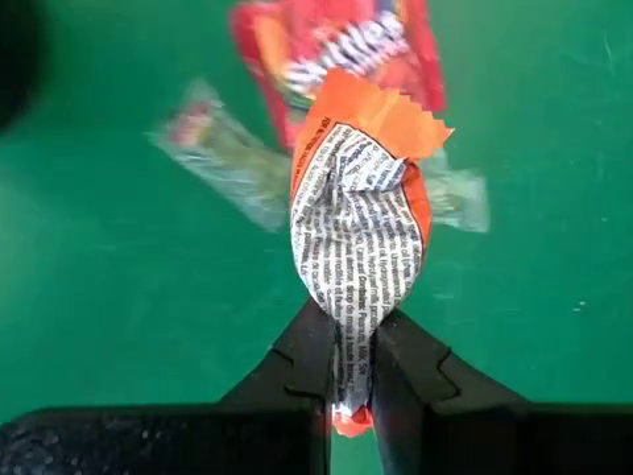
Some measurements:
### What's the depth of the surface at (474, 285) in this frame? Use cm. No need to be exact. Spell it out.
twenty-three centimetres

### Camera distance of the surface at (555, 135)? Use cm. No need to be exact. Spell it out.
twenty-three centimetres

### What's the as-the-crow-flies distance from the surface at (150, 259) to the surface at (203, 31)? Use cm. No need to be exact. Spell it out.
twelve centimetres

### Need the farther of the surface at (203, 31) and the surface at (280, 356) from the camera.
the surface at (203, 31)

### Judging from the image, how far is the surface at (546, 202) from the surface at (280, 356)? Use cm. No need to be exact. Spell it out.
twenty centimetres

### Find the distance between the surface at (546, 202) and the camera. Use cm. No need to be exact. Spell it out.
twenty-three centimetres

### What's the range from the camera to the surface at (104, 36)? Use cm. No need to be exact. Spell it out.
twenty-two centimetres

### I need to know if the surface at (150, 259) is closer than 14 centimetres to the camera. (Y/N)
N

